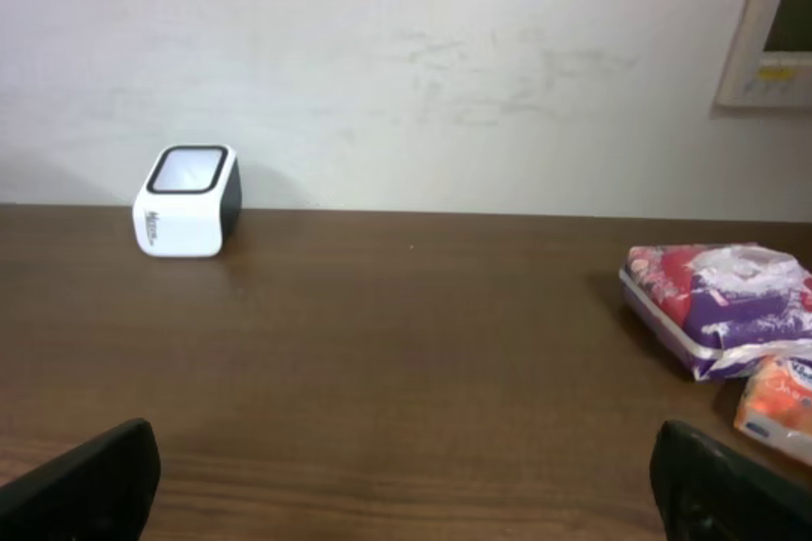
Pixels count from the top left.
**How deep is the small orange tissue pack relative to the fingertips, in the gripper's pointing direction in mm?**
176

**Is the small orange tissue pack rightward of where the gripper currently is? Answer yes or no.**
Yes

